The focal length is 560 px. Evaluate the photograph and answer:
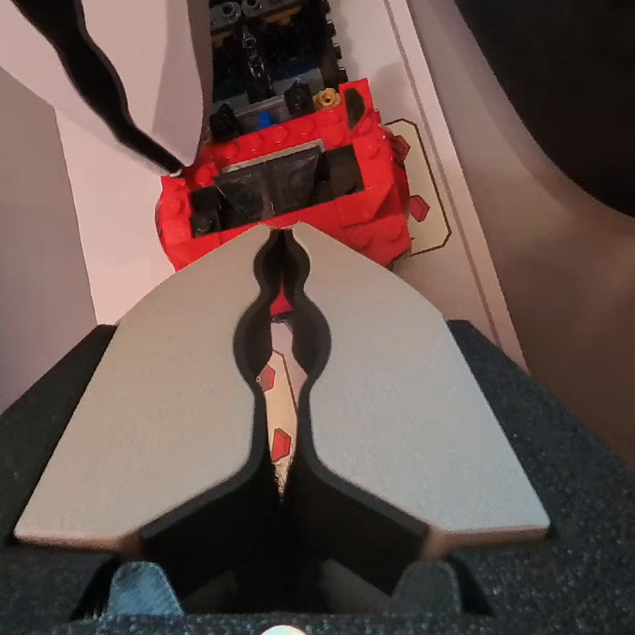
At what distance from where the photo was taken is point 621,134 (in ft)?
0.50

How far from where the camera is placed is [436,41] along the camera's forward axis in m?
0.18

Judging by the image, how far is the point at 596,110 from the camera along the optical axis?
0.501 feet

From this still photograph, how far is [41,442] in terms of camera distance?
7.5cm

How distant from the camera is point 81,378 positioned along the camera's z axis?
84mm

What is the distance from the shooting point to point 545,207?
17.0 centimetres

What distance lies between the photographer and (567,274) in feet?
0.55

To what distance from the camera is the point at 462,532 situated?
0.07 m
